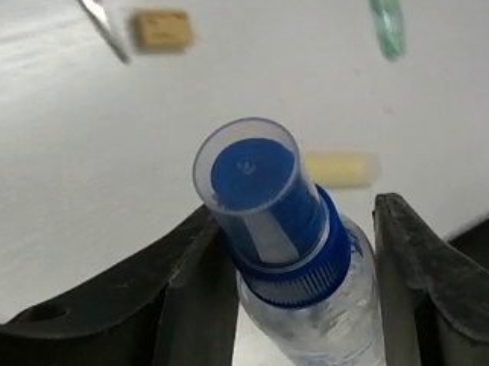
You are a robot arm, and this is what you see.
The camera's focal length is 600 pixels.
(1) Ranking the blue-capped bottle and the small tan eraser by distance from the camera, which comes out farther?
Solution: the small tan eraser
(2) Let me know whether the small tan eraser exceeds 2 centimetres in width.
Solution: yes
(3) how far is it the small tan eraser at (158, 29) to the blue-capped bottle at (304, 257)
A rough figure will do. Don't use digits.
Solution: twenty-seven centimetres
